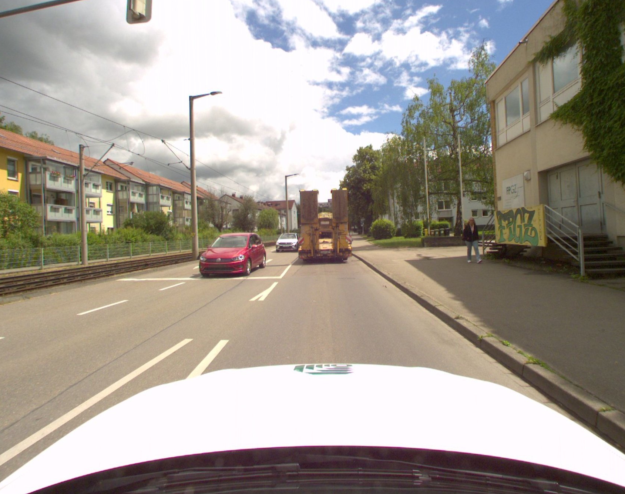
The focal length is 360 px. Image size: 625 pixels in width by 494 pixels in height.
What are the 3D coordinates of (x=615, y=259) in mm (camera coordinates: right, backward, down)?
(7354, -8613, 280)

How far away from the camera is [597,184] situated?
33.8 feet

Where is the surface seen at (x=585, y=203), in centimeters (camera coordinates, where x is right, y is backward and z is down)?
(839, -1085, -133)

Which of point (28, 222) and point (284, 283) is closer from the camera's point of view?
point (284, 283)

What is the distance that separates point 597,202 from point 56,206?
1548 inches

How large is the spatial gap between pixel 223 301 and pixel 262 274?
5.31 m

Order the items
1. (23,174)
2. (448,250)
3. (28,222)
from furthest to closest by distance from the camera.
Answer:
(23,174) → (28,222) → (448,250)

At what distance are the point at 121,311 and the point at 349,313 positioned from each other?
4.80 m

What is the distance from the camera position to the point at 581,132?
33.6 feet

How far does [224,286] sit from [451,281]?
6.50m

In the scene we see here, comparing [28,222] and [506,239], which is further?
[28,222]

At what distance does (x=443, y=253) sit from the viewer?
1979 cm

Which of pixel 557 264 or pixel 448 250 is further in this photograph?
pixel 448 250

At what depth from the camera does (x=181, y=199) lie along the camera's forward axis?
57751mm

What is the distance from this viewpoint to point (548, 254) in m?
12.7

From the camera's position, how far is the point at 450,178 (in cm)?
2906

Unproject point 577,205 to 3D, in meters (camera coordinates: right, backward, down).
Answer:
(8.44, -11.26, -1.32)

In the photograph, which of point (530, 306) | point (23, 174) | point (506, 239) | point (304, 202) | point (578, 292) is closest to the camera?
point (530, 306)

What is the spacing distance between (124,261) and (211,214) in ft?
90.0

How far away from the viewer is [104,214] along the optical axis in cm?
4040

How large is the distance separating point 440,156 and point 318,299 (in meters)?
24.5

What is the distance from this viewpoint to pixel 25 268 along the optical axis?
67.5 feet

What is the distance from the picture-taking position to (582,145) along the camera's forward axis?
1024cm
